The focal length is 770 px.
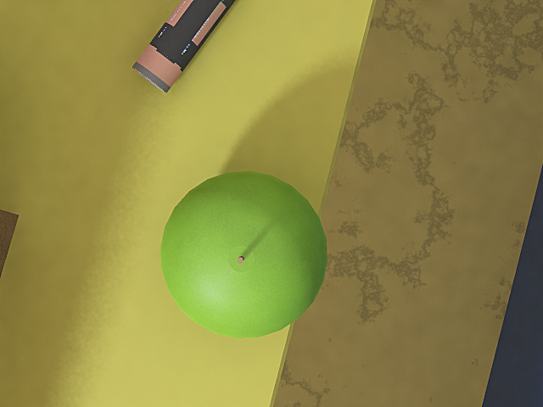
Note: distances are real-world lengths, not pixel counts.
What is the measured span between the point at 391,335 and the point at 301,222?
83.4 cm

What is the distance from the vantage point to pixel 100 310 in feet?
1.276

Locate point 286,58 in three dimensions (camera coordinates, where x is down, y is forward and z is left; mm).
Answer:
(-74, 390, -8)

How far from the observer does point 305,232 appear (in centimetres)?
33.0

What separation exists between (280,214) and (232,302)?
0.042 meters

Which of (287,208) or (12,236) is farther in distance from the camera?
(12,236)

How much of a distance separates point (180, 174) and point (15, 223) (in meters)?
0.087

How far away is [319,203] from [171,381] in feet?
0.385

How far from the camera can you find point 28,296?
1.276 ft

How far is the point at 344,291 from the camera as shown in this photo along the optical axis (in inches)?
44.39

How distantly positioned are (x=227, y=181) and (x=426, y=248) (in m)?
0.833

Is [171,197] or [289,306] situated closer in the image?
[289,306]

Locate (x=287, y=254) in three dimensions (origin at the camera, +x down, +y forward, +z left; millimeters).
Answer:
(22, 322, -7)

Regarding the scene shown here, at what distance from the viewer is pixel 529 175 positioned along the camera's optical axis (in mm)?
1129

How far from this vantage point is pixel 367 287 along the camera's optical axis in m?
1.128

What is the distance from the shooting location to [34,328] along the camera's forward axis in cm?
38.9

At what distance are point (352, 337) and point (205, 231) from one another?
0.839 m

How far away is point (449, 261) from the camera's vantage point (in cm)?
112.8

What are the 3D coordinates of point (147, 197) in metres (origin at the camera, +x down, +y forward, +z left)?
(-0.003, 0.389, 0.063)

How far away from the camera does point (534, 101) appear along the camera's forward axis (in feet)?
3.706
